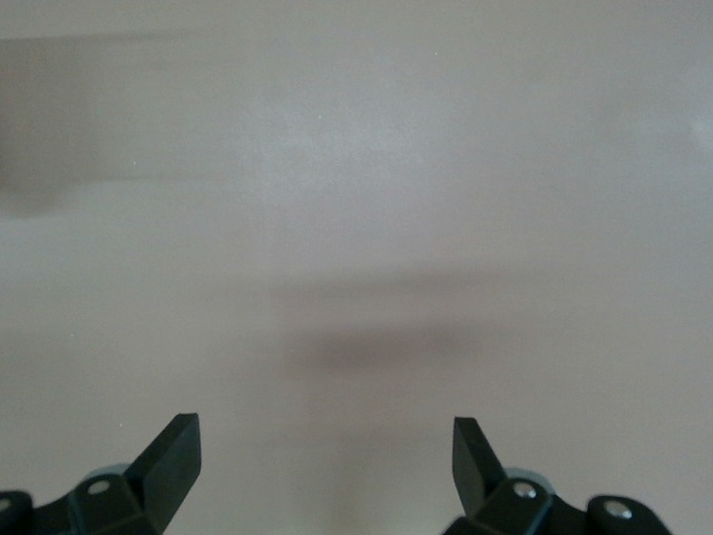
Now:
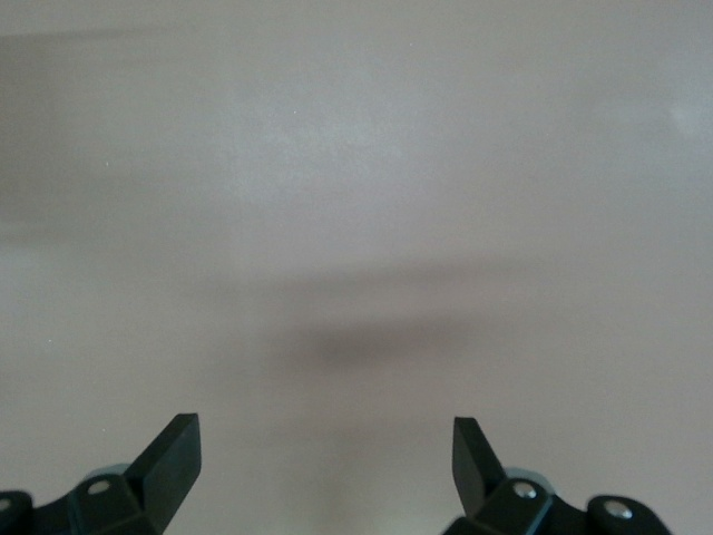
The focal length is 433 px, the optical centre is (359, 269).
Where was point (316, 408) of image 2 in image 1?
[331, 410]
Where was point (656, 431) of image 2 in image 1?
[671, 445]
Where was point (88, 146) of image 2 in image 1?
[116, 145]
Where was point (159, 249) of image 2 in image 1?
[182, 247]
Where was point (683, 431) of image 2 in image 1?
[699, 446]
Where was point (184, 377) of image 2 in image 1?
[201, 375]
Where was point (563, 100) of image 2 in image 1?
[584, 112]
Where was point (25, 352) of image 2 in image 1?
[45, 346]
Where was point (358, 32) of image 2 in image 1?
[384, 41]
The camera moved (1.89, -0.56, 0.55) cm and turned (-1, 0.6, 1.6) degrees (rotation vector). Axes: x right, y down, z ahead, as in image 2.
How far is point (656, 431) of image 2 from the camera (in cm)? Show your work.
Match in image 1: (671, 445)
Lens distortion: small
Without the rotation = (671, 445) rotated by (1, -0.6, -1.6) degrees = (667, 426)
Parallax in x = 667 - 656 = 11 px
Pixels from centre = 667 - 359 = 308 px
Depth = (focal length * move right - pixels from centre * move ahead) / parallax = (433 * 1.89 - 308 * 0.55) / 11 = (818.37 - 169.4) / 11 = 648.97 / 11 = 59.0 cm
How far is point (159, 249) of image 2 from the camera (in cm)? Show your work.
Match in image 1: (182, 247)
Lens distortion: small
Without the rotation = (182, 247) rotated by (1, -0.6, -1.6) degrees = (176, 244)
Parallax in x = 176 - 159 = 17 px
Pixels from centre = 176 - 359 = -183 px
Depth = (focal length * move right - pixels from centre * move ahead) / parallax = (433 * 1.89 - (-183) * 0.55) / 17 = (818.37 - (-100.65)) / 17 = 919.02 / 17 = 54.1 cm
